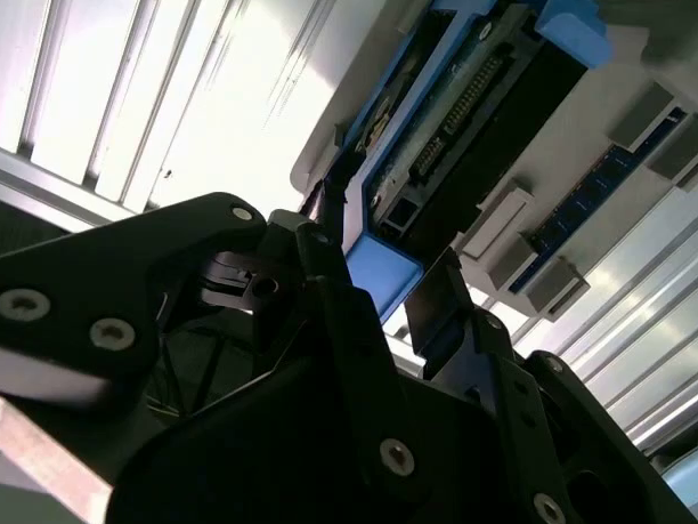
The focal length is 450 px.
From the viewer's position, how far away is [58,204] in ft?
0.965

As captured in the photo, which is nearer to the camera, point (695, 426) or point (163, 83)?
point (163, 83)

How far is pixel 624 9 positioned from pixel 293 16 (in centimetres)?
16.1

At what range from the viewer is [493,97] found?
0.113 metres

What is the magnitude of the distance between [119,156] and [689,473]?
503mm

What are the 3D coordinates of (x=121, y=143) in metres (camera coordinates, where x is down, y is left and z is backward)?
(-0.073, 0.139, -0.276)

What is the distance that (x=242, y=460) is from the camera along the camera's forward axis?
6.1 cm

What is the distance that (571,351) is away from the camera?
360 millimetres

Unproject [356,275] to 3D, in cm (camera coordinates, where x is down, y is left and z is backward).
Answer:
(0.4, -0.2, -13.2)

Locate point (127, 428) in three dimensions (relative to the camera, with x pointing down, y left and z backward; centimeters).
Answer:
(2.3, 3.1, -6.2)

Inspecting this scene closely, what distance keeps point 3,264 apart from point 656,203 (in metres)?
0.345

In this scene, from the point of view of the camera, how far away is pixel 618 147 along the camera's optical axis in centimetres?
26.1

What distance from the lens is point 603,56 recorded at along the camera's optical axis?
9.9cm

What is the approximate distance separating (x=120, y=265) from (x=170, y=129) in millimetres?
225

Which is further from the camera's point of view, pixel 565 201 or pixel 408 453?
pixel 565 201

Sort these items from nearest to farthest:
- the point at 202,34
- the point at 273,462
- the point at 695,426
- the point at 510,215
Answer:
the point at 273,462 < the point at 202,34 < the point at 510,215 < the point at 695,426

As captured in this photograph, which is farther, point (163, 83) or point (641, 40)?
point (163, 83)

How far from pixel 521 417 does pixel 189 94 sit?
0.251 metres

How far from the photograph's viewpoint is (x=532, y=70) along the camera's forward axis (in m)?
0.108

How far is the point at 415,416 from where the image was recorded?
8.0 cm

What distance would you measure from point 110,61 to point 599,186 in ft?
0.949

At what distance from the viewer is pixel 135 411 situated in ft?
0.211

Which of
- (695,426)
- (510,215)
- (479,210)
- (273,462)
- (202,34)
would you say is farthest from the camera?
(695,426)
